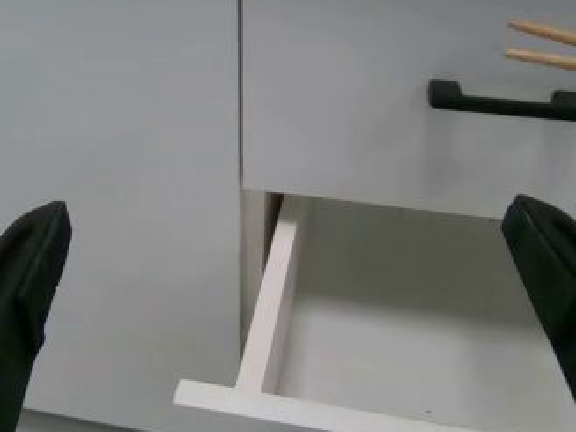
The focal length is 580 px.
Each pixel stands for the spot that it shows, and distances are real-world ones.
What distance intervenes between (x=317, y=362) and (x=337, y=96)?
264 mm

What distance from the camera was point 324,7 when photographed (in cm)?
39.0

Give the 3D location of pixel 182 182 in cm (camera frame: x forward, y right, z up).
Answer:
(48.7, -9.1, 2.7)

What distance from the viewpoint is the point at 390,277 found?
0.65m

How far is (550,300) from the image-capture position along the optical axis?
0.382 feet

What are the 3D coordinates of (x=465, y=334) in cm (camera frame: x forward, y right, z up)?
(59.6, 18.1, -12.2)

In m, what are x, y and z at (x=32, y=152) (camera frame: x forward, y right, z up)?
(0.489, -0.222, 0.054)

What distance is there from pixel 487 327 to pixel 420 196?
0.22 metres

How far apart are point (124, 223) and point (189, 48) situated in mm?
182

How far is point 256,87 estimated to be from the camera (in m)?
0.43

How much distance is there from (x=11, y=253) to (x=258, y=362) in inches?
12.28

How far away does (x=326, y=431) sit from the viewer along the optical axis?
1.049ft

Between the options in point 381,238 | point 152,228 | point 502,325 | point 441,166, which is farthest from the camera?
point 381,238

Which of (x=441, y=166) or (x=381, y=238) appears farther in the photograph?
(x=381, y=238)

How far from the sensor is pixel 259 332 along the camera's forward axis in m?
0.42

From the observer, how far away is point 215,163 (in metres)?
0.47

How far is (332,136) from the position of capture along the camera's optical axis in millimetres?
446

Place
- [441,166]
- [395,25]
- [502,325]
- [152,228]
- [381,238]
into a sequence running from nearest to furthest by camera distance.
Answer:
[395,25]
[441,166]
[152,228]
[502,325]
[381,238]

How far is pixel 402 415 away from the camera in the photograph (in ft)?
1.71

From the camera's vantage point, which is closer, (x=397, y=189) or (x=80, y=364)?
(x=397, y=189)

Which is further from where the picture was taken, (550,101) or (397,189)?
(397,189)

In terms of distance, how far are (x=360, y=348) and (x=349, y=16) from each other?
0.32 metres

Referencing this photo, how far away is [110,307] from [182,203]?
0.564 feet
